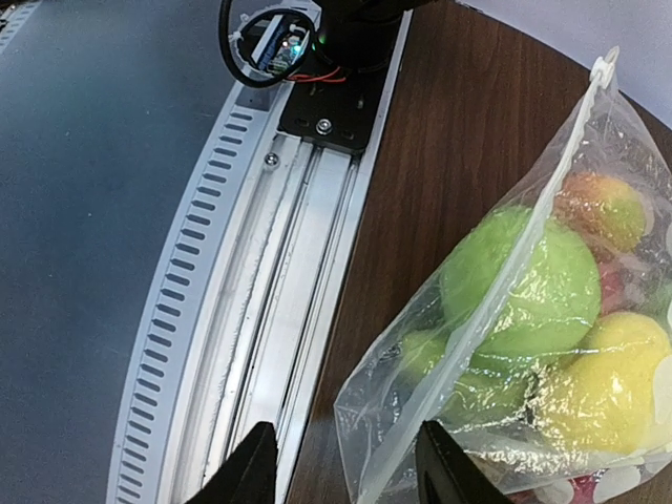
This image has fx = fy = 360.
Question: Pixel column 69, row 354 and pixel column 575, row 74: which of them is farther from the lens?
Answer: pixel column 575, row 74

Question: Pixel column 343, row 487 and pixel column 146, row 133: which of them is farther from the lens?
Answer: pixel column 146, row 133

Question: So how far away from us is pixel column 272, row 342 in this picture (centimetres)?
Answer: 23

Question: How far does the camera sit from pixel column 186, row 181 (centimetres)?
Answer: 24

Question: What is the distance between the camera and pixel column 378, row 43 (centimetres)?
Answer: 24

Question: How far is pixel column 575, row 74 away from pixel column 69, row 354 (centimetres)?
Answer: 58

